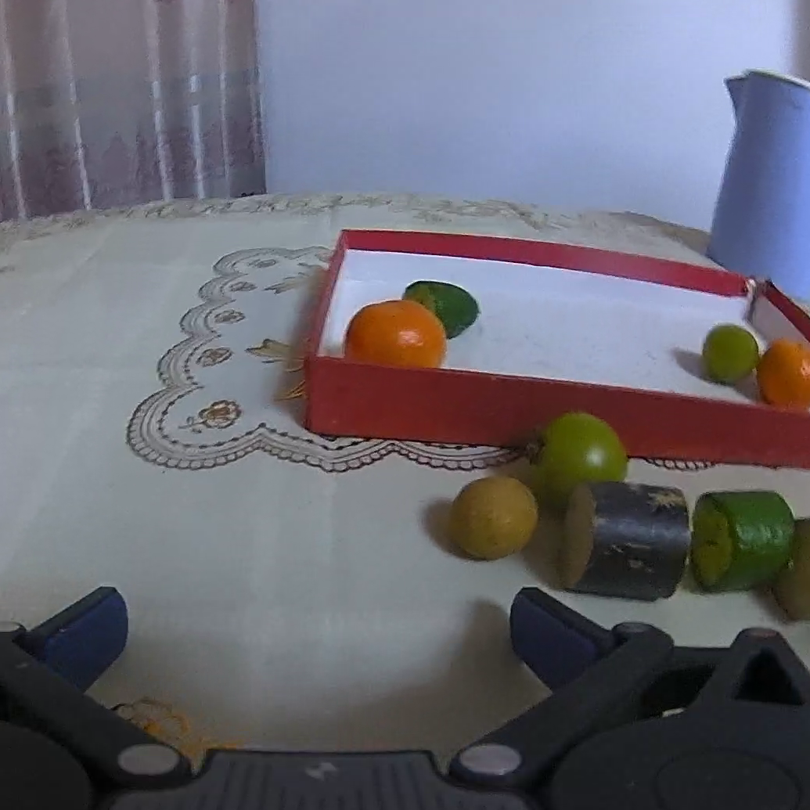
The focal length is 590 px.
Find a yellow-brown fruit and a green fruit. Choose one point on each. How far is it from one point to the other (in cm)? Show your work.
Yellow-brown fruit: pixel (494, 519), depth ≈ 16.4 cm
Green fruit: pixel (730, 352), depth ≈ 25.4 cm
Gap in the image plane ≈ 18.3 cm
Depth gap = 25.4 - 16.4 = 9.0 cm
Total distance = sqrt(gap in the image plane^2 + depth gap^2) = sqrt(18.3^2 + 9.0^2) = 20.4 cm
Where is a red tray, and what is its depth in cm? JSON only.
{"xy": [595, 407], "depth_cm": 20.2}
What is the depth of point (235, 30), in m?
1.038
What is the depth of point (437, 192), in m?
1.125
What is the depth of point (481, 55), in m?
0.926
